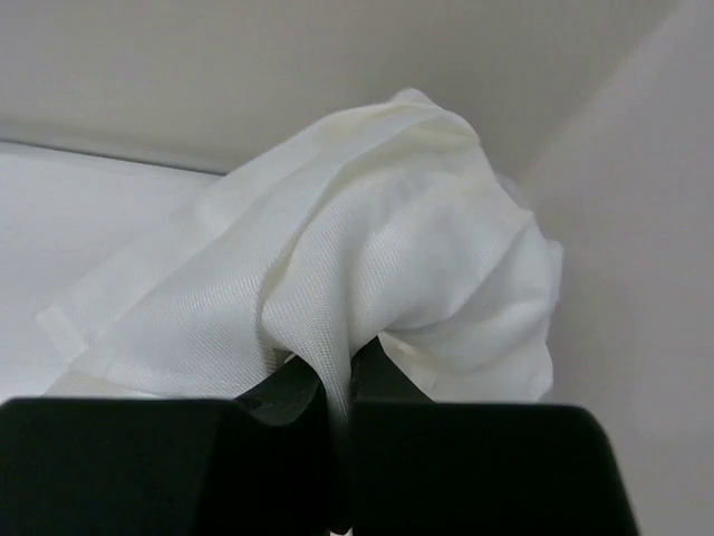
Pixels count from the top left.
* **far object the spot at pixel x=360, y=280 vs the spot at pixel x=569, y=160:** The spot at pixel x=569, y=160
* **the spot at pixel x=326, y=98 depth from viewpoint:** 50.3 cm
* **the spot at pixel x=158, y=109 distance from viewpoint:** 53.7 cm
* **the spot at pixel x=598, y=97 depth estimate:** 47.1 cm
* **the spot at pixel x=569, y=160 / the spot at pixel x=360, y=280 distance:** 48.8 cm
